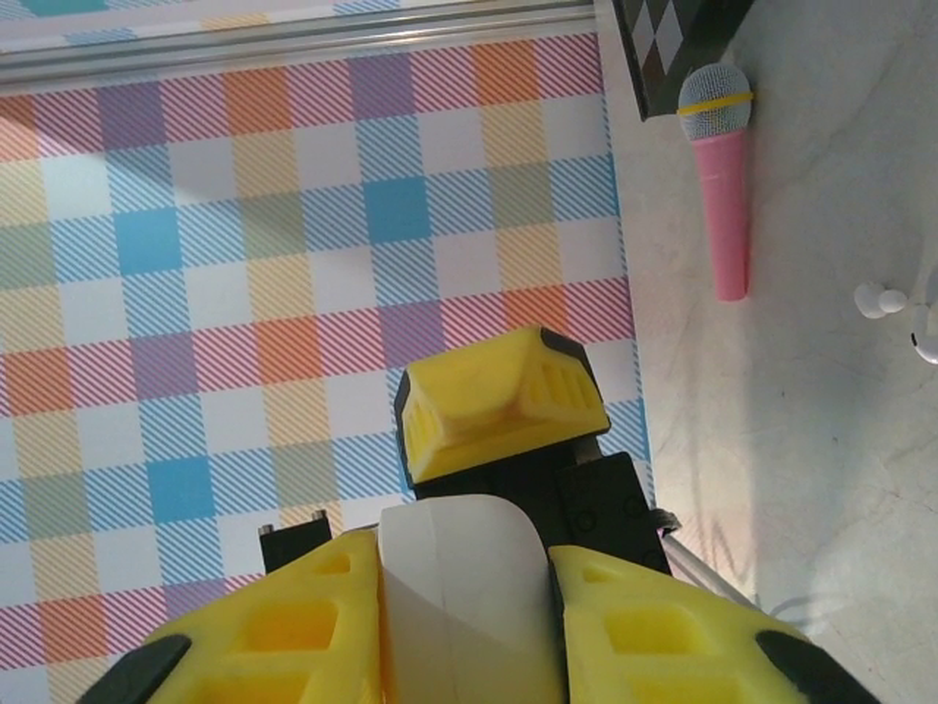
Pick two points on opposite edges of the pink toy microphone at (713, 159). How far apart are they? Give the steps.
Physical size ~ 14.2 cm
Edges: (711, 257), (716, 63)
Size in pixels = sqrt((716 - 711)**2 + (257 - 63)**2) = 194 px
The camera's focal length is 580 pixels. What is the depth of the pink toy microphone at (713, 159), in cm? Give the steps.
Depth = focal length * physical size / size in pixels = 580 * 14.2 / 194 = 42.5 cm
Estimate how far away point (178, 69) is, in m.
0.799
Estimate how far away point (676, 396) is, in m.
0.643
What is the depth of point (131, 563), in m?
0.805
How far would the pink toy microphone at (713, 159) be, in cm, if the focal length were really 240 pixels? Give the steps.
Depth = focal length * physical size / size in pixels = 240 * 14.2 / 194 = 17.6 cm
